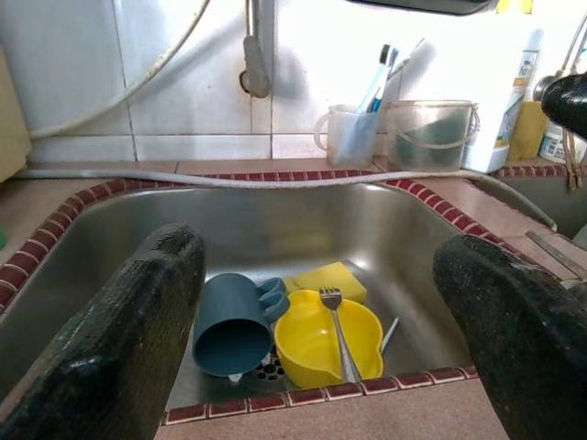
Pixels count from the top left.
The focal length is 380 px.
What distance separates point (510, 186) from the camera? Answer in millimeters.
563 mm

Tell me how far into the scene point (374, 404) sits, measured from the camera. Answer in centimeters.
18.3 cm

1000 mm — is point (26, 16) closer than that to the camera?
Yes

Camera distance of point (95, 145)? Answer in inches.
19.4 in

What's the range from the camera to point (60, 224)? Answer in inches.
13.8 in

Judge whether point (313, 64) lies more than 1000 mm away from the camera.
No

